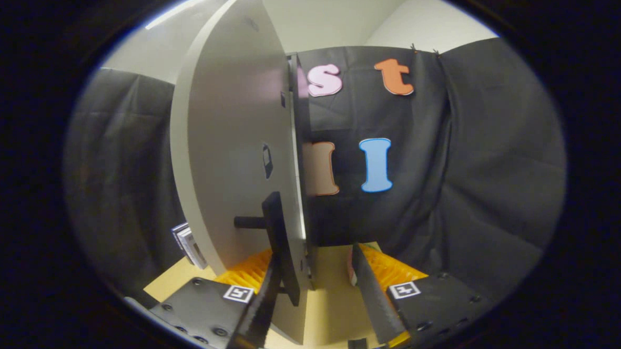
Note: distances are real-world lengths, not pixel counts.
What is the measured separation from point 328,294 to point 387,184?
653 millimetres

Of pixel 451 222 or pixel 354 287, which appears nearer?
pixel 354 287

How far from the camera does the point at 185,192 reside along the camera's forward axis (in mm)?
82

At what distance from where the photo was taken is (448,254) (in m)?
0.626

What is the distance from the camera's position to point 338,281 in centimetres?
58.8

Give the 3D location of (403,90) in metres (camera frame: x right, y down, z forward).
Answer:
(0.458, -0.492, 0.674)

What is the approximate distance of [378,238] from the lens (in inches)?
35.28

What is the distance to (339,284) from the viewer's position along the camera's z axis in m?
0.574

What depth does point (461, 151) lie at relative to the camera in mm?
585

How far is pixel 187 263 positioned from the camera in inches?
25.78

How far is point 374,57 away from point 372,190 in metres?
0.837

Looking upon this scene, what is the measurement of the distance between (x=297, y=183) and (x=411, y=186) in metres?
0.654

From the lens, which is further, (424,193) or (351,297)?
(424,193)

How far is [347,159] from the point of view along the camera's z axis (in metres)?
0.829

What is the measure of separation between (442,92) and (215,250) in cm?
104.5

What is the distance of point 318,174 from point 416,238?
76.6cm

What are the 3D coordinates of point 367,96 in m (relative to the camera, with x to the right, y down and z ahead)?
(0.275, -0.440, 0.734)

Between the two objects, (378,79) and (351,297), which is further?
(378,79)

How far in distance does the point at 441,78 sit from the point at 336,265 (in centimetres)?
123.8

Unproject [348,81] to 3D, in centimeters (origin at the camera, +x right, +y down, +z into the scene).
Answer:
(18.3, -54.4, 73.7)

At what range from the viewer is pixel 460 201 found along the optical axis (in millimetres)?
605
